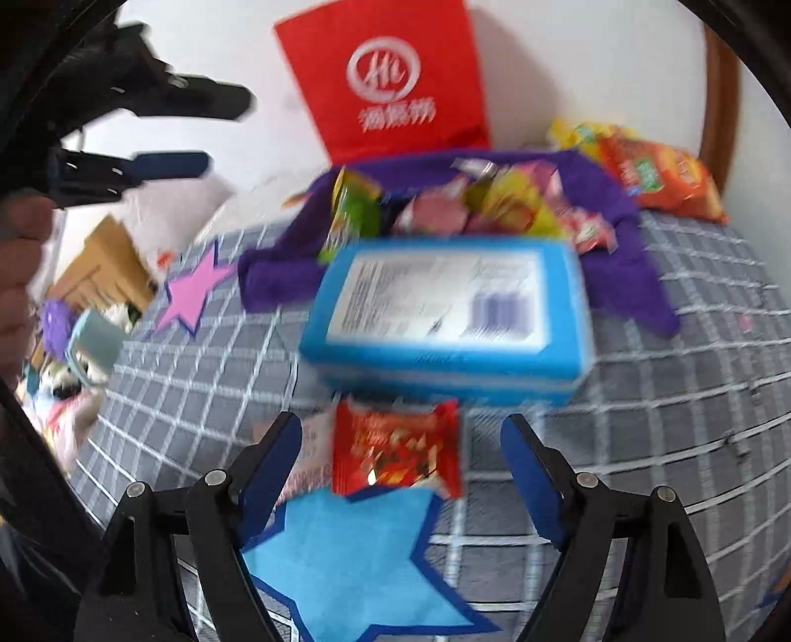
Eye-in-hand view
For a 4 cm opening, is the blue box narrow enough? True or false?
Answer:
false
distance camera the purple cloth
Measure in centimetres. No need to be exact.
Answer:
21 cm
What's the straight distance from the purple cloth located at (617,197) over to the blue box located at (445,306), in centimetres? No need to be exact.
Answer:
22 cm
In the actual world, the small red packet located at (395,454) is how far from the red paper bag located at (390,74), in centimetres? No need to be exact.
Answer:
38 cm
